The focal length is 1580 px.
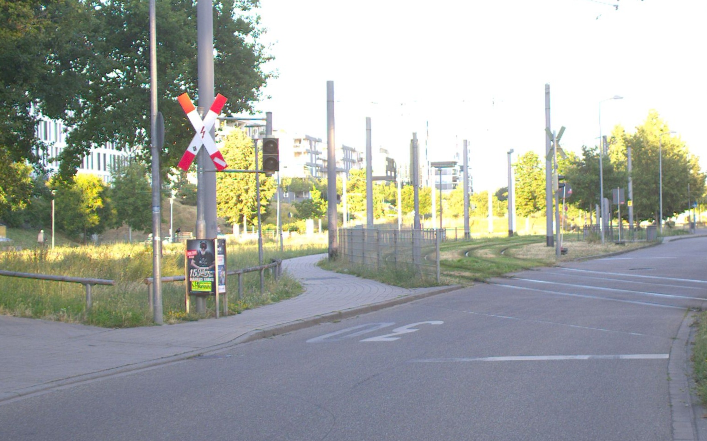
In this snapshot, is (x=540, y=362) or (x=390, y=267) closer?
(x=540, y=362)

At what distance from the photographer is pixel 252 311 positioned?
89.5ft

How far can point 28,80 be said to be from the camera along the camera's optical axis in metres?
33.9

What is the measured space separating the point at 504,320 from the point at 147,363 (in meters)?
8.98

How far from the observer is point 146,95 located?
46137mm

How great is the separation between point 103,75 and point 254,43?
15.3 feet

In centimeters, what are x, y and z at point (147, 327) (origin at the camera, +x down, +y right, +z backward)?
(157, -305, -2341)

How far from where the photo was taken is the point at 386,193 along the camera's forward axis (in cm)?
7521

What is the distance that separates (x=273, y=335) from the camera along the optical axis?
22904 mm

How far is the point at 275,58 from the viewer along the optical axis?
48.5m

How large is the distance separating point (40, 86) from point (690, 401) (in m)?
23.3

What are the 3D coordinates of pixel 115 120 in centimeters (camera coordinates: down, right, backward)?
(-294, -702, -4691)

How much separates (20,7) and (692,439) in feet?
82.3

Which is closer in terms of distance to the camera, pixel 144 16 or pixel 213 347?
pixel 213 347

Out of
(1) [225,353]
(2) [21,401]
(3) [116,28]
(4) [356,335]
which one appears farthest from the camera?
(3) [116,28]

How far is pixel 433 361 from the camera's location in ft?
61.9

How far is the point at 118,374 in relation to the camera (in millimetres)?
17806

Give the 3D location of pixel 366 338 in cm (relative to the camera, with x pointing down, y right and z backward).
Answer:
(174, 19, -2351)

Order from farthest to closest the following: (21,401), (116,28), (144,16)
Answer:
(144,16) → (116,28) → (21,401)

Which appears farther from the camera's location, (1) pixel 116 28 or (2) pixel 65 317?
(1) pixel 116 28

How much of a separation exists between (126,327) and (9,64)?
12680 mm

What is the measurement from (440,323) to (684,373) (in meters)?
10.00

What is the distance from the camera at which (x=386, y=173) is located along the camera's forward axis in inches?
2960
